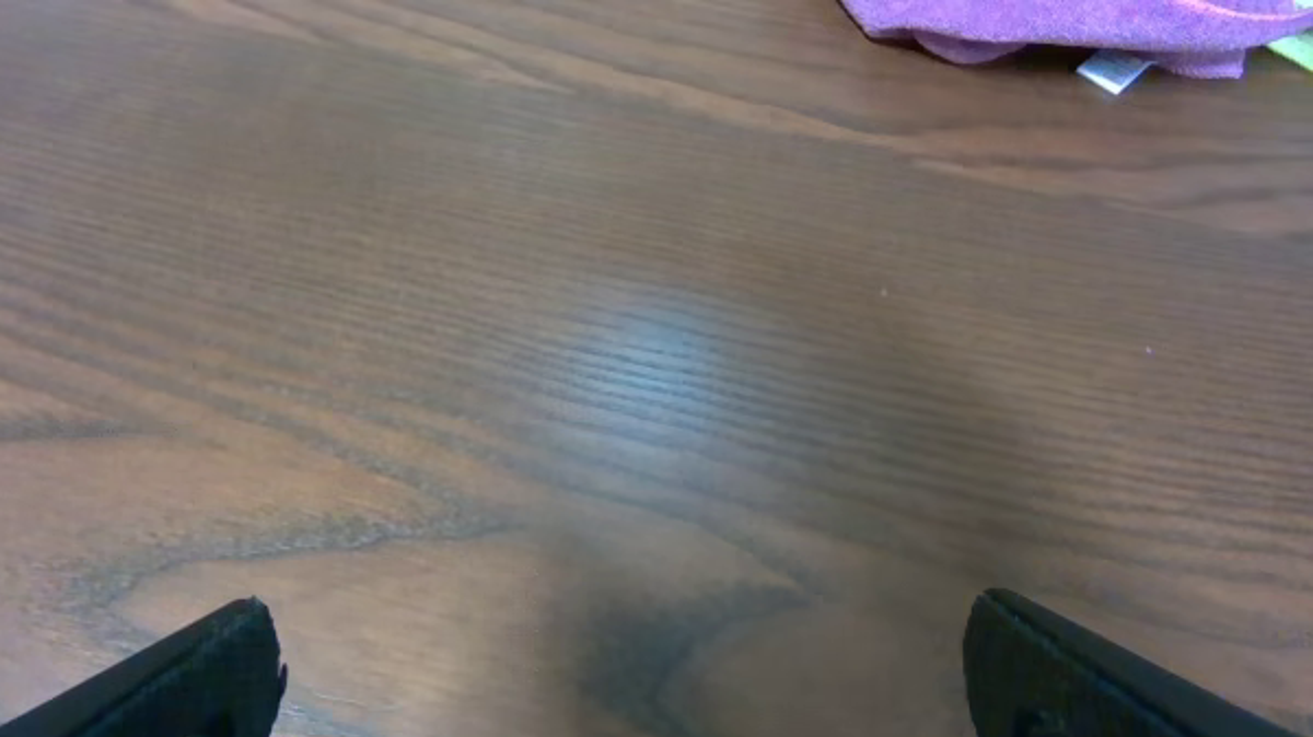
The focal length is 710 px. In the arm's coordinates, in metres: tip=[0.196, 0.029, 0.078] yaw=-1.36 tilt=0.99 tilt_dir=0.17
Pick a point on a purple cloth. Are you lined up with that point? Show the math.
Purple cloth: at (1209, 47)
Going straight down, the gripper lands at: (583, 730)
Offset right in the picture: about 0.248 m
Offset up in the picture: about 0.253 m
Picture right, in the arm's axes = (cos(yaw), sin(yaw)) = (cos(-1.36), sin(-1.36)) = (0.209, -0.978)
Picture up, in the arm's axes = (-sin(yaw), cos(yaw)) = (0.978, 0.209)
Move = offset right * picture right + offset up * picture up = 0.248 * (0.209, -0.978) + 0.253 * (0.978, 0.209) = (0.299, -0.190) m
New position = tip + move = (0.196, 0.029) + (0.299, -0.190) = (0.495, -0.161) m
Distance to move = sqrt(0.299^2 + (-0.190)^2) = 0.354 m
Lined up (within 0.02 m)? 0.354 >= 0.02, so no
